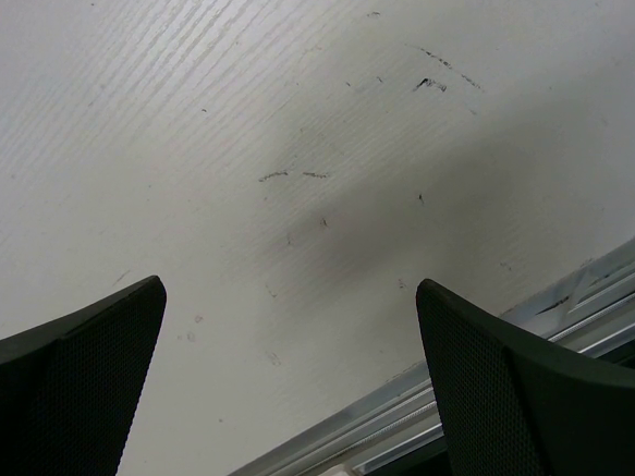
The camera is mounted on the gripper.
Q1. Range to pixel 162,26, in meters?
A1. Around 0.195 meters.

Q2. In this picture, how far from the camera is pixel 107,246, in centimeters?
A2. Estimated at 24.1 centimeters.

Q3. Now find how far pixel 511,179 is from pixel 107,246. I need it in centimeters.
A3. Best guess: 22.0 centimeters.

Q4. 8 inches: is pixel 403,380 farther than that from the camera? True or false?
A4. True.

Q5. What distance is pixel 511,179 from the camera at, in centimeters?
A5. 20.9 centimeters or so.

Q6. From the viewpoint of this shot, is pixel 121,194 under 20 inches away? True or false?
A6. True.

